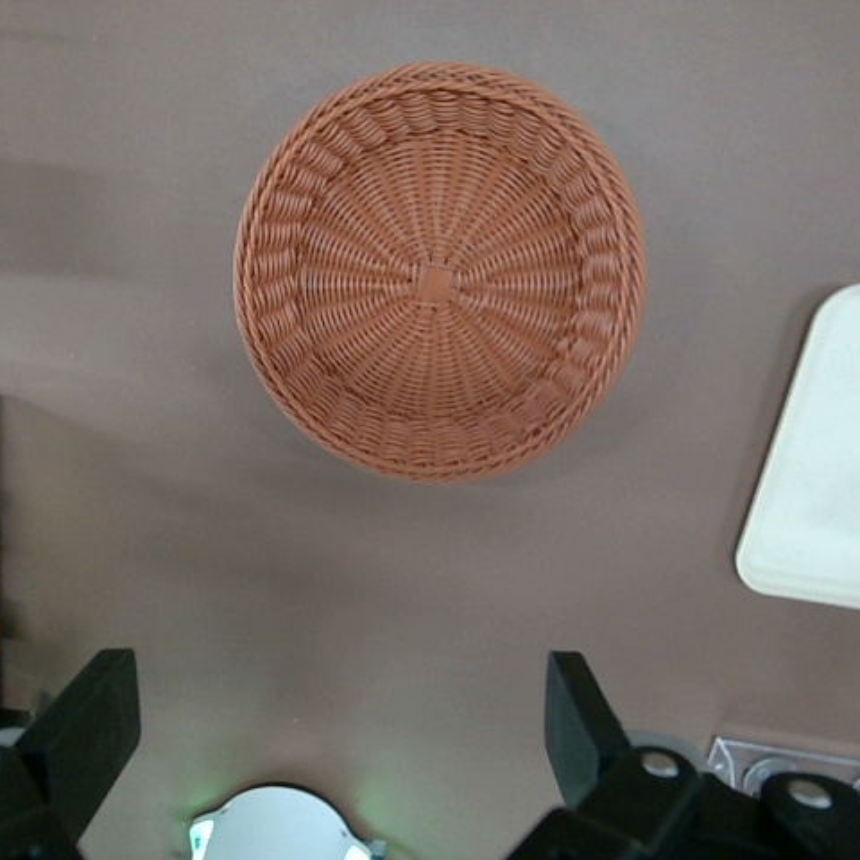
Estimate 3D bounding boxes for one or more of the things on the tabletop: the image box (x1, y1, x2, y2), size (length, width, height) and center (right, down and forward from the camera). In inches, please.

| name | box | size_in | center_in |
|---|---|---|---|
| round wicker basket | [235, 64, 643, 482] | [11.2, 11.1, 2.2] | [0.2, -4.2, 20.6] |

